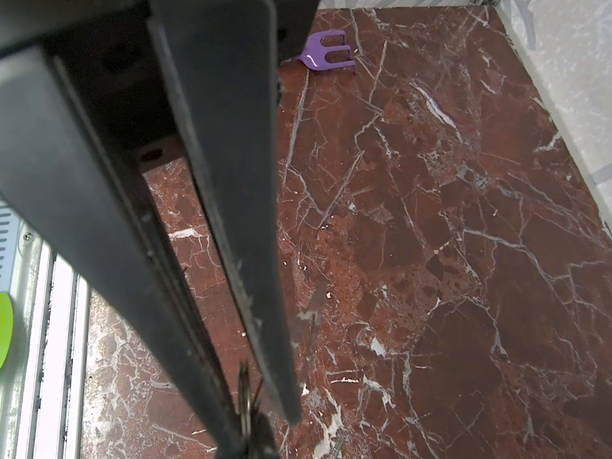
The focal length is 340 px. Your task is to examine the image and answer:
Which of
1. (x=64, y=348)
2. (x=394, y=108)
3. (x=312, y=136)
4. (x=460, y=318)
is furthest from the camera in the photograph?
(x=394, y=108)

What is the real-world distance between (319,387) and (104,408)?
23.5cm

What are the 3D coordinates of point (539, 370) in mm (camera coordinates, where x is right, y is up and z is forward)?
(268, -156, 468)

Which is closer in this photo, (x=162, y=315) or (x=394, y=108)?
(x=162, y=315)

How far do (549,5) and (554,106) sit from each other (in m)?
0.17

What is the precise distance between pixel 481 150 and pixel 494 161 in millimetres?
23

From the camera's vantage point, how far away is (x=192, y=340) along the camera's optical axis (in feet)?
0.21

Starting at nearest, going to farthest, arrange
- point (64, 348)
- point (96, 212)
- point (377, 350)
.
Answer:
point (96, 212) → point (64, 348) → point (377, 350)

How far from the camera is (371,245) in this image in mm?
481

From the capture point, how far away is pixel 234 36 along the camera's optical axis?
2.21 inches

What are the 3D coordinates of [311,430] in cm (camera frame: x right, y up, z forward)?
(0.3, -20.3, 38.0)

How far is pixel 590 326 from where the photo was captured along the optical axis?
19.93 inches

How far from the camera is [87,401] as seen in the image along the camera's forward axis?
0.33 m

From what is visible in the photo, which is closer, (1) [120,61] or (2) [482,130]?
(1) [120,61]

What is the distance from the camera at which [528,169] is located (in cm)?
58.6

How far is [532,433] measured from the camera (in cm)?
43.8

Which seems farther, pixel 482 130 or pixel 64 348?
pixel 482 130

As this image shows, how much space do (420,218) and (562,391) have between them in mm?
240

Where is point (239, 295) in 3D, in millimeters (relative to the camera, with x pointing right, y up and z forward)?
(-13, -12, 65)

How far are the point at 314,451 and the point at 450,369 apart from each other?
0.18 metres

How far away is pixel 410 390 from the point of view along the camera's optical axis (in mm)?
422

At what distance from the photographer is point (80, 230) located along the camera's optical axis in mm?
52

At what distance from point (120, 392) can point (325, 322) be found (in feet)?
0.80
